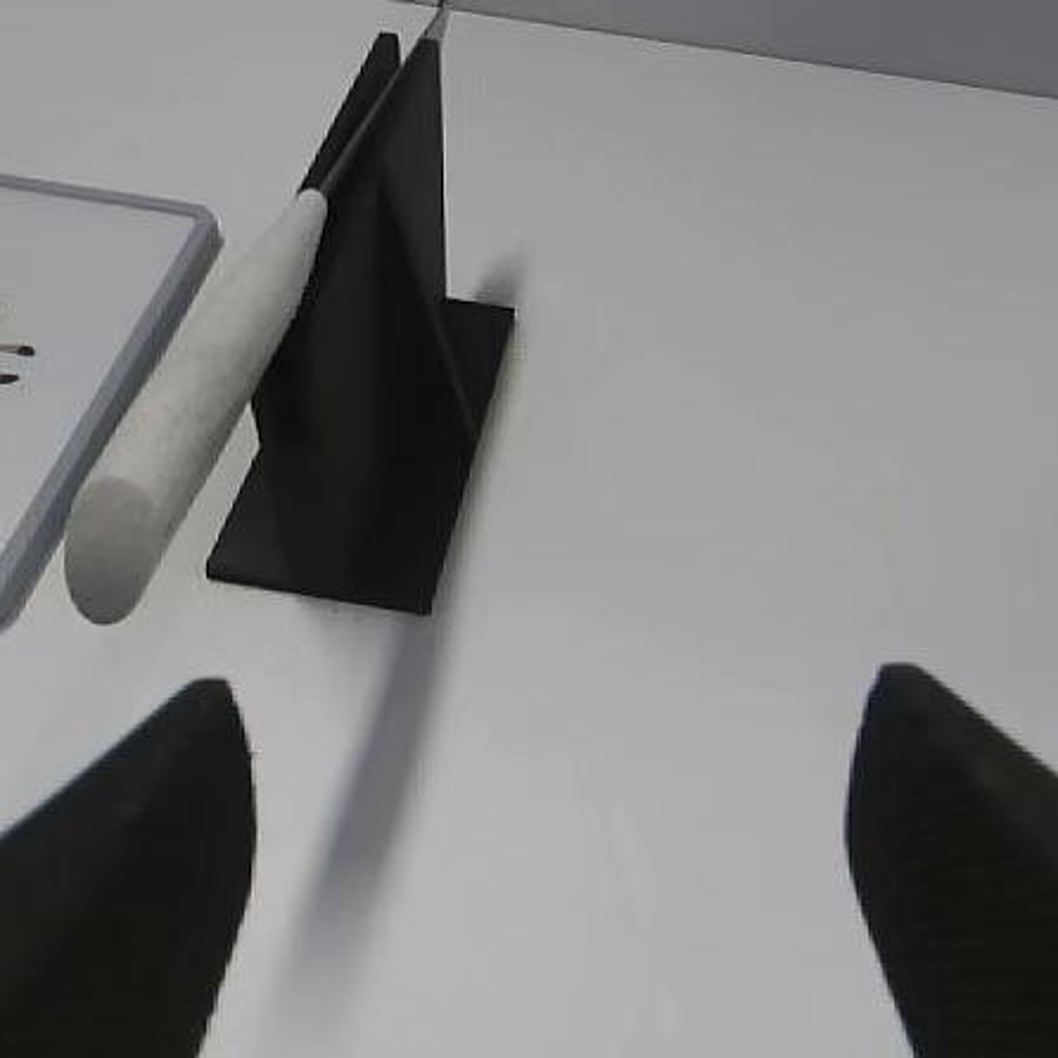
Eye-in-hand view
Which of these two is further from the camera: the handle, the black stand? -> Between the black stand and the handle, the one that lies farther from the camera is the black stand.
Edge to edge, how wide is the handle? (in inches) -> The width across the handle works out to 0.8 inches.
